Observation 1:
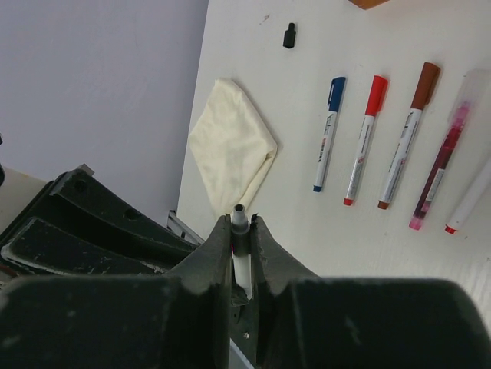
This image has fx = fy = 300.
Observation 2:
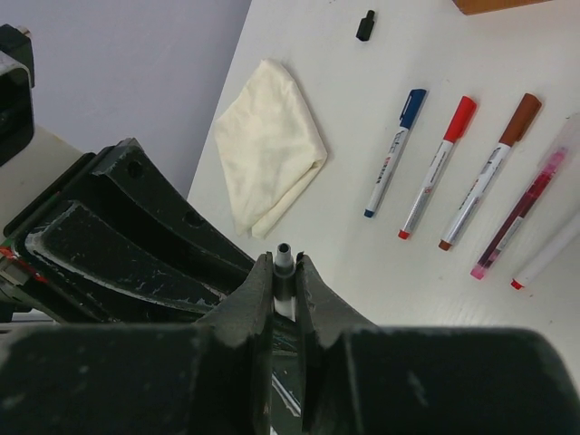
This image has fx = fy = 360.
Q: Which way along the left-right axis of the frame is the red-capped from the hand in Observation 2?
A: right
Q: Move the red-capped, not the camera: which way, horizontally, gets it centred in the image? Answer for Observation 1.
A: left
